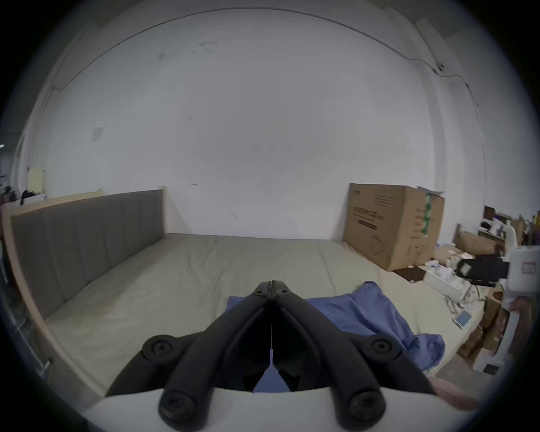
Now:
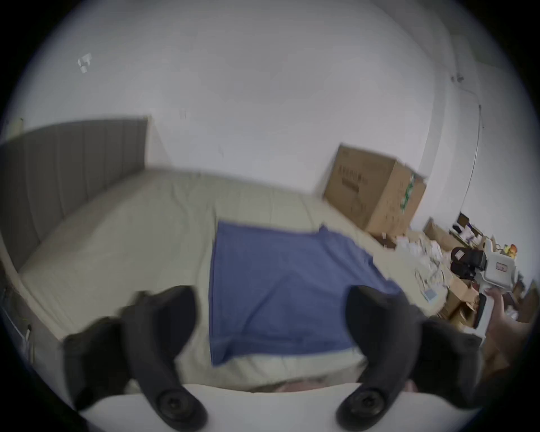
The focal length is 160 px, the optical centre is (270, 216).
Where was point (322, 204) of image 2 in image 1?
[343, 249]
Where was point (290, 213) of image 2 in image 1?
[306, 270]
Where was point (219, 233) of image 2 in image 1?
[228, 307]
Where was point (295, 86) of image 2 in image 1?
[291, 136]
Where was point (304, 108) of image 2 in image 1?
[305, 156]
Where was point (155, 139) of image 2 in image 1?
[171, 208]
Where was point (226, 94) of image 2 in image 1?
[229, 159]
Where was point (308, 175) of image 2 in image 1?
[324, 223]
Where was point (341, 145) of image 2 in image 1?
[351, 185]
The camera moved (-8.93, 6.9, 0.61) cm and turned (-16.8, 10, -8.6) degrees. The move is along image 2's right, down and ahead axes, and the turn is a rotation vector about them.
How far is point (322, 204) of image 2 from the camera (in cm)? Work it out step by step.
In image 1: (343, 249)
Lens distortion: too large to triangulate
Depth by eye ≈ 119.0 cm
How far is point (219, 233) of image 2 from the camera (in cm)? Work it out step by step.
In image 1: (228, 307)
Lens distortion: too large to triangulate
Depth by eye ≈ 51.3 cm
